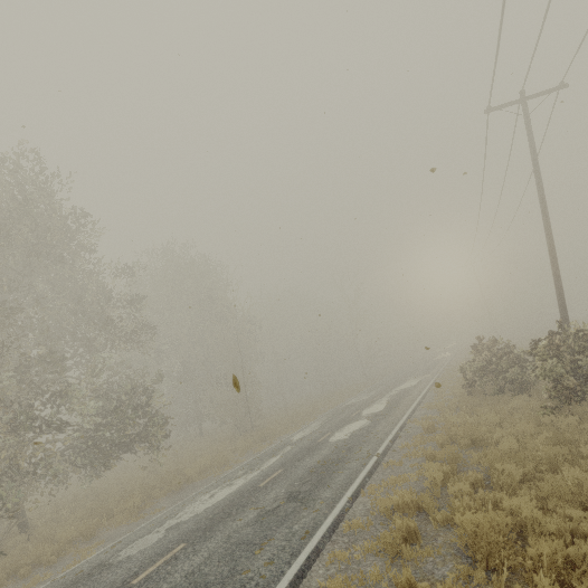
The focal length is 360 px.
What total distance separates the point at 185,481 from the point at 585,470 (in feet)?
51.8

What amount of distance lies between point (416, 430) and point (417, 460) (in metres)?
3.72

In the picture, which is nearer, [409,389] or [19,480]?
[19,480]

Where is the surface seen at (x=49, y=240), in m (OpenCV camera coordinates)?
(-10.01, -2.10, 15.26)

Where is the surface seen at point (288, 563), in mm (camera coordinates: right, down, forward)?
(-91, 5155, 6508)

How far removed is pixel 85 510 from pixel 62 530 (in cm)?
288

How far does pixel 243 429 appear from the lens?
1053 inches

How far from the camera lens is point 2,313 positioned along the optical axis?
44.3 ft

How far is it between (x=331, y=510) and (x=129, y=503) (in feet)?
30.7

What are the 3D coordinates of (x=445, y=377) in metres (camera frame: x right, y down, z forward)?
(12.04, 6.71, 27.55)

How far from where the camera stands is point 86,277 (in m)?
19.0

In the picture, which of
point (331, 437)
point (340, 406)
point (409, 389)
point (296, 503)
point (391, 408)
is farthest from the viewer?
point (340, 406)

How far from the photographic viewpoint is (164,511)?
12464mm

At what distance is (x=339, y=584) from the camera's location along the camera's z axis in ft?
18.4

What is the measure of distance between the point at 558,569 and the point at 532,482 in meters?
3.02

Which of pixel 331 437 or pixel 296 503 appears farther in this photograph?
pixel 331 437

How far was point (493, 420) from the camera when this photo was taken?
37.8ft

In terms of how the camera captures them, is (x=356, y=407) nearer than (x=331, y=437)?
No

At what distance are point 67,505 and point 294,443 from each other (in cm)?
1178

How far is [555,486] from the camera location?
6.27 meters

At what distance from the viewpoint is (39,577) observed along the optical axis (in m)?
9.73

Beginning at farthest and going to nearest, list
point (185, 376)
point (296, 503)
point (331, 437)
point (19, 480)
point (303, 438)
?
1. point (185, 376)
2. point (303, 438)
3. point (331, 437)
4. point (19, 480)
5. point (296, 503)
